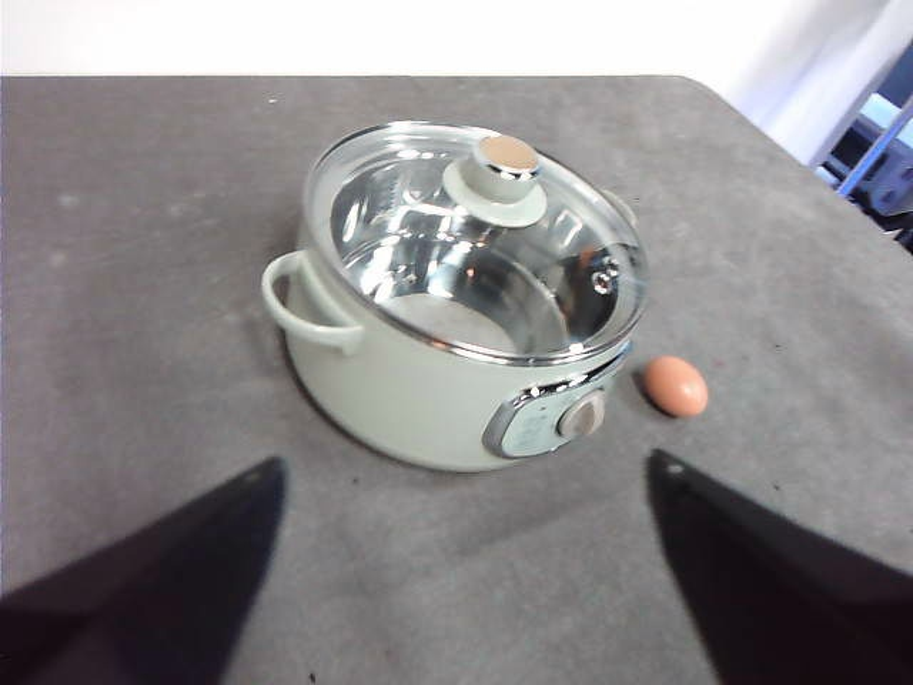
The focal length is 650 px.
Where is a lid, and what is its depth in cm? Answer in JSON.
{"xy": [417, 241], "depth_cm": 50.2}
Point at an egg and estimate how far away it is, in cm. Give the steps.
Position in the image: (674, 384)
Endpoints: (650, 362), (700, 411)
Size in the image = sqrt((700 - 650)^2 + (411 - 362)^2) = 70 px
Actual size ≈ 5.7 cm
Distance = focal length * actual size / size in the image = 650 * 5.7 / 70 = 52.9 cm
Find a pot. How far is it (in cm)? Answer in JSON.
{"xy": [461, 310], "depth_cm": 54.7}
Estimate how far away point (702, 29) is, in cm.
105.8
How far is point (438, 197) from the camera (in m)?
0.48
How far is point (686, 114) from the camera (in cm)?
100.2
